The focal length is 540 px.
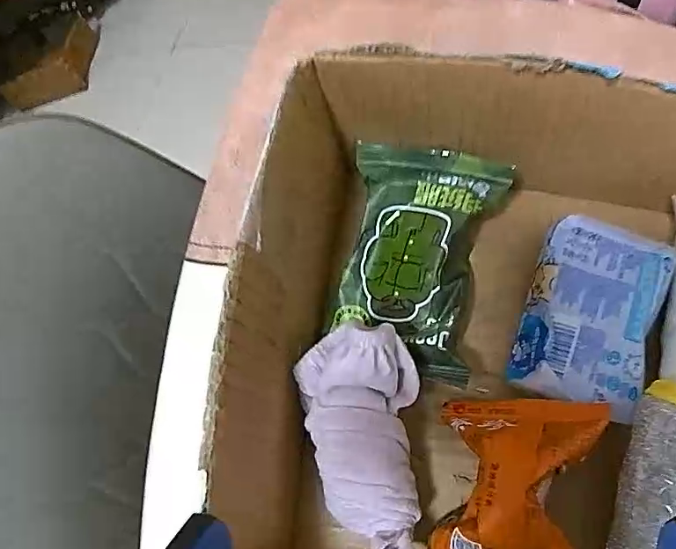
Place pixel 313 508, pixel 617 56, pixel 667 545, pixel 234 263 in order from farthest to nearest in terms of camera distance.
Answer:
1. pixel 617 56
2. pixel 313 508
3. pixel 234 263
4. pixel 667 545

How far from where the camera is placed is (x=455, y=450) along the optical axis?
0.26 metres

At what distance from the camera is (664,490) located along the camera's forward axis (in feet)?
0.62

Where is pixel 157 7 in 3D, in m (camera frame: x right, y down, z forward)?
(-0.580, -0.828, 1.455)

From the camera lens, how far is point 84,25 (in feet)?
4.56

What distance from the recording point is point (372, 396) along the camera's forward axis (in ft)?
0.74

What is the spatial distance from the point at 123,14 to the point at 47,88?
12.93 inches

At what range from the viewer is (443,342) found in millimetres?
244

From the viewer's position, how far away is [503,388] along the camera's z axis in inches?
10.33

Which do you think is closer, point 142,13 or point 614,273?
point 614,273

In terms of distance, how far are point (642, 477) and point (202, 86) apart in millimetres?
1340

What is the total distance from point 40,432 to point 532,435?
0.912 ft

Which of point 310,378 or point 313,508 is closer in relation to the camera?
point 310,378

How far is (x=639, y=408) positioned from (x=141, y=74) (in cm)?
149.3

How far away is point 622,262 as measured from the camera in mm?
237

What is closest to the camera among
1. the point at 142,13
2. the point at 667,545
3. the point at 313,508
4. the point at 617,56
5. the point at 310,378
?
the point at 667,545

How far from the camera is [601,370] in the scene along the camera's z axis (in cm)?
22.3

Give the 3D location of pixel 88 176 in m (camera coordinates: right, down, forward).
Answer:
(-0.170, -0.070, 0.334)

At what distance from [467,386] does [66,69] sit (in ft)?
5.00

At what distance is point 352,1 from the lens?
0.37m

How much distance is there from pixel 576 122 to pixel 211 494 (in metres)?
0.22

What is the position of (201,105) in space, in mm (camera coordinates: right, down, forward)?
(-352, -428, 1283)

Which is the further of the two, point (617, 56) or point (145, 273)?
point (145, 273)
